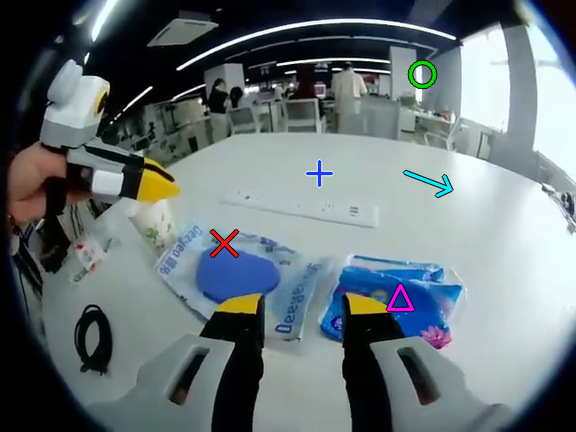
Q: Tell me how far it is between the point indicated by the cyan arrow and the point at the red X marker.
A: about 18.9 inches
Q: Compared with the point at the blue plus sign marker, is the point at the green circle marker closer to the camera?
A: no
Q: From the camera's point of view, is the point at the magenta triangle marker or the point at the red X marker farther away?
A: the point at the red X marker
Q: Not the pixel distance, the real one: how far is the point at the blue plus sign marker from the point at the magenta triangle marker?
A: about 13.2 inches
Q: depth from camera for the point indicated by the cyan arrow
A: about 13.5 inches
